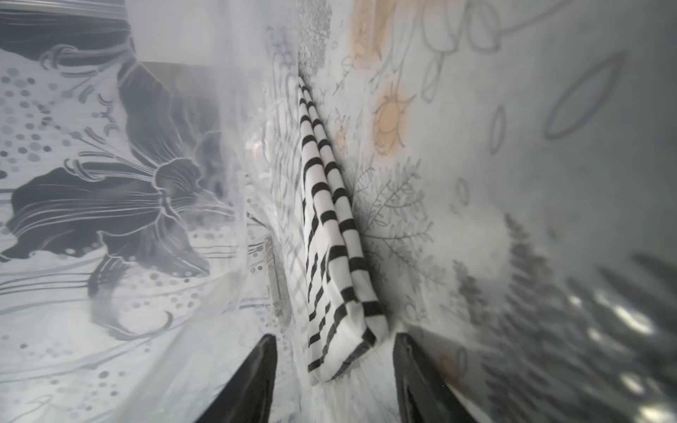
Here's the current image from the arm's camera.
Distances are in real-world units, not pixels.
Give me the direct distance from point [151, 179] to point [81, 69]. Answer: 206 mm
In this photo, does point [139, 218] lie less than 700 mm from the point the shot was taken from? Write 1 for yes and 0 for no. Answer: 1
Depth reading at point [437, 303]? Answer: 76 mm
